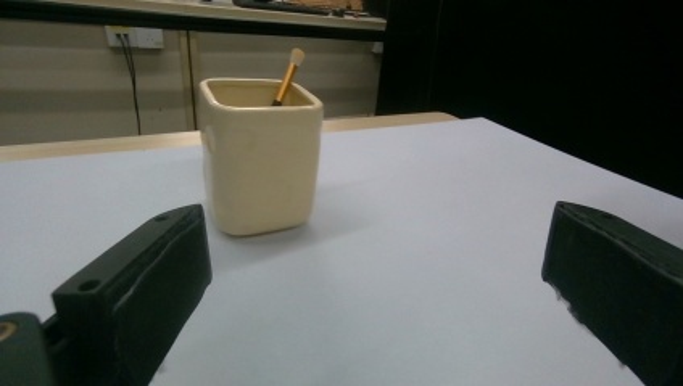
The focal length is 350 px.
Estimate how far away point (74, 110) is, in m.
1.22
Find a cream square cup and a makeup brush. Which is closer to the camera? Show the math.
Cream square cup: pixel (260, 135), depth ≈ 24.1 cm
Makeup brush: pixel (297, 55), depth ≈ 30.2 cm
Depths: 24.1 < 30.2
Answer: cream square cup
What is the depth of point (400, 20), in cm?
135.6
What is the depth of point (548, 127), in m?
1.15
